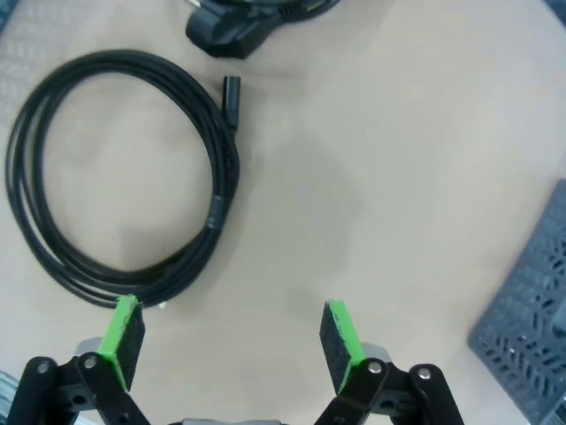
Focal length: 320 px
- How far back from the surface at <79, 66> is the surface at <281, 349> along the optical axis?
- The camera's distance to the surface at <281, 349> is greater than its distance to the surface at <79, 66> by 82 mm.
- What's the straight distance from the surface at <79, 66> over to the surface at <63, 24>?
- Going straight from the surface at <79, 66> to the surface at <63, 24> covers 55 mm.
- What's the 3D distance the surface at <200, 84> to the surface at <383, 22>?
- Measured point to point, the surface at <200, 84> and the surface at <383, 22> are 133 mm apart.
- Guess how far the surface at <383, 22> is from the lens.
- The camera sees the surface at <383, 22> at a depth of 188 mm.
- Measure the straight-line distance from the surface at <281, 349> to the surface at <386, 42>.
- The segment joining the surface at <281, 349> and the surface at <386, 42> has a length of 239 mm.
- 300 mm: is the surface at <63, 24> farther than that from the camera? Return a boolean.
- False
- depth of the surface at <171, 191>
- The z-distance from the camera to the surface at <171, 191> is 201 mm.
